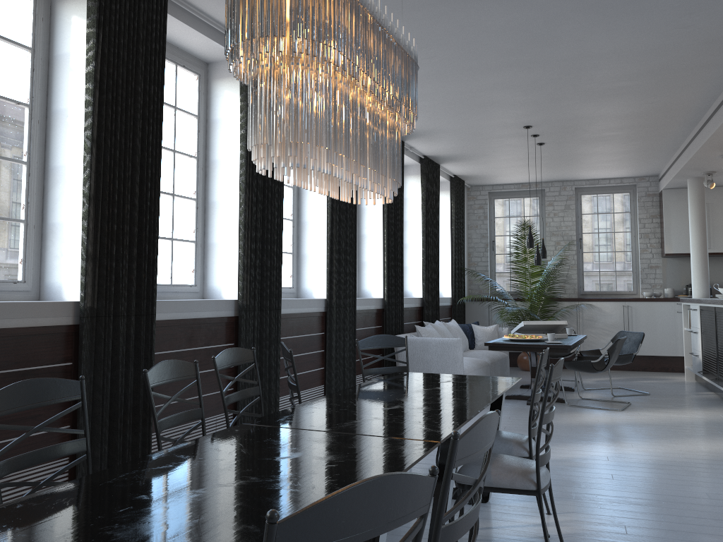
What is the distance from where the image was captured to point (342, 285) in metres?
6.59

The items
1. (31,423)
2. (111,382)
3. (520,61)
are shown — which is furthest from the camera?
(520,61)

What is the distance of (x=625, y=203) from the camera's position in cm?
1108

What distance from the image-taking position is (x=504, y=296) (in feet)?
38.0

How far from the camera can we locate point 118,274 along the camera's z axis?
12.3ft

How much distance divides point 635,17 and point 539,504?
3.66 metres

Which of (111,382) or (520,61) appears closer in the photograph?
(111,382)

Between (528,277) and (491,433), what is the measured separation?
30.2ft

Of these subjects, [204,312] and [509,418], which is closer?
[204,312]

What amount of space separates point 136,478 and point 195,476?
0.17 metres

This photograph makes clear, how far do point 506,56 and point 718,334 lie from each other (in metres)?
4.26

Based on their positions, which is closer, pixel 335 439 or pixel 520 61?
pixel 335 439

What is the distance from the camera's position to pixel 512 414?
6.55 m

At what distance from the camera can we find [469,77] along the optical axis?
19.5ft

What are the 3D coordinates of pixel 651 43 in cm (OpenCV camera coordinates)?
(238, -166, 514)

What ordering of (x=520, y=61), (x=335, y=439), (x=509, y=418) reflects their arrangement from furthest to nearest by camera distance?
1. (x=509, y=418)
2. (x=520, y=61)
3. (x=335, y=439)

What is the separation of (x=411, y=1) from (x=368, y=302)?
3.83 m

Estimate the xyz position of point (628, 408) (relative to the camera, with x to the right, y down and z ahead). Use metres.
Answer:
(2.95, 1.79, 6.91)

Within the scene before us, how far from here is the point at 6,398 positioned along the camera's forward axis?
2.10 meters

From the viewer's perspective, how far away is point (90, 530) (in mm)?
1465

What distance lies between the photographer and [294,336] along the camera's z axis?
578 cm

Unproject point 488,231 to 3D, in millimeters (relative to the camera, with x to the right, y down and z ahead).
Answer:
(2391, -278, 11740)

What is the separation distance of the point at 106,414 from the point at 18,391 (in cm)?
159
